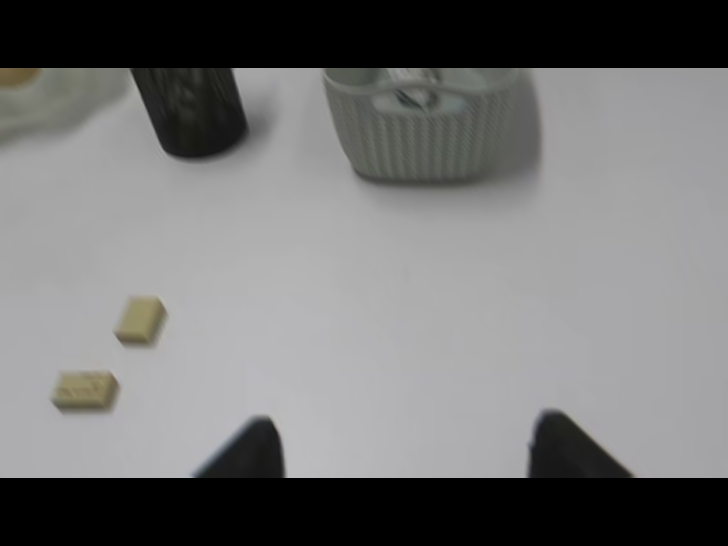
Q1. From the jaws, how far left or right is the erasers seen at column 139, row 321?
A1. 17.3 centimeters to the left.

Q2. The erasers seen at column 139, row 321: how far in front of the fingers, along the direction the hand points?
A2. Roughly 29.2 centimeters.

